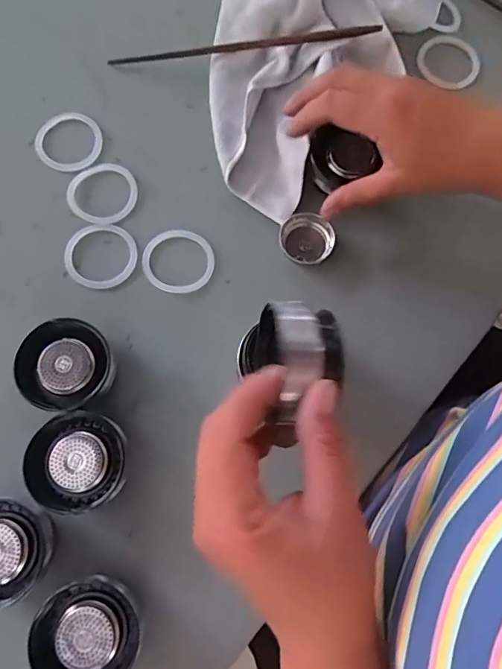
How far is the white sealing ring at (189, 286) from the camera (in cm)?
39.5
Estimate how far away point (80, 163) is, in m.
0.419
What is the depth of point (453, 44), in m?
0.443
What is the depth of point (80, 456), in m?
0.326
